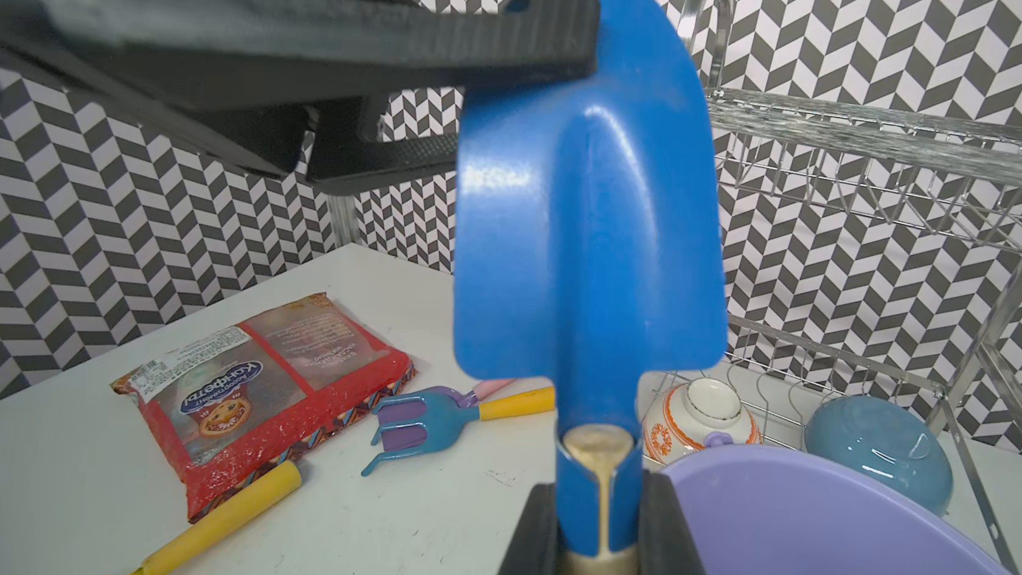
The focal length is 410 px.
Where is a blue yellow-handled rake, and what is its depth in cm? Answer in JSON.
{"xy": [419, 425], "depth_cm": 42.0}
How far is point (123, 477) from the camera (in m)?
0.36
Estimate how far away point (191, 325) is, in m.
0.56
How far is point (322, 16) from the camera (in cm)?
6.4
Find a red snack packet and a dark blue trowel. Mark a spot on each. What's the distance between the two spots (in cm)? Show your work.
Red snack packet: at (267, 381), depth ≈ 42.5 cm
Dark blue trowel: at (590, 228), depth ≈ 8.2 cm
Offset across the image ≈ 34.1 cm
Depth offset = 42.5 - 8.2 = 34.3 cm
Total distance = √(offset across the image² + depth offset²) = √(34.1² + 34.3²) = 48.4 cm
